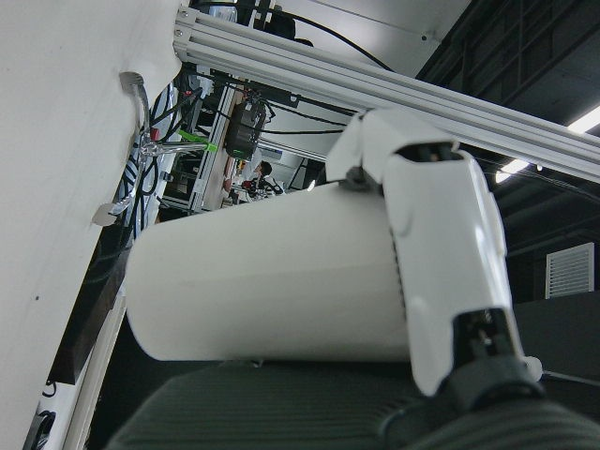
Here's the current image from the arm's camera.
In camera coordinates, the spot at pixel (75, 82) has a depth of 33.5 centimetres.
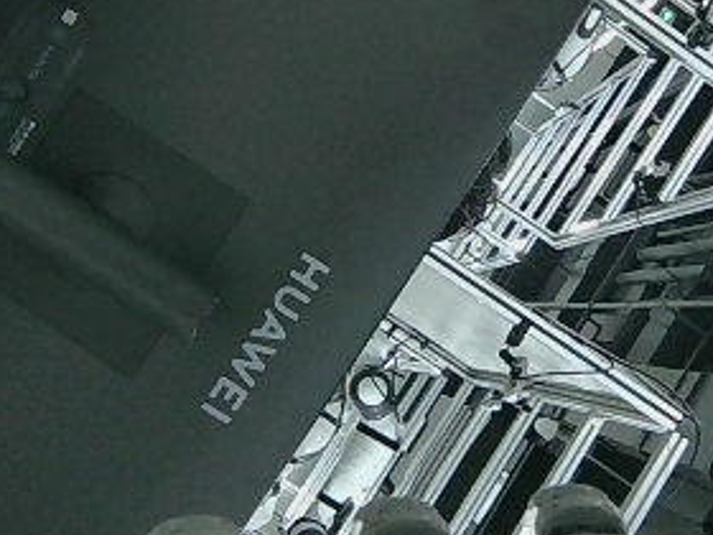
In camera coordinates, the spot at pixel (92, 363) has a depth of 68.4 centimetres.
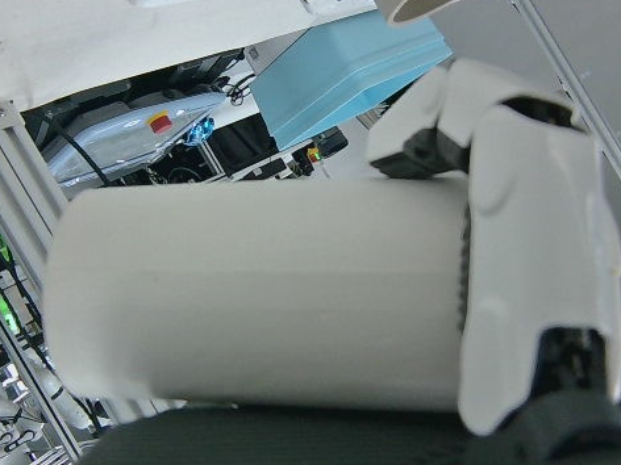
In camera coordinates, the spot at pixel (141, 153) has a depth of 98.9 centimetres.
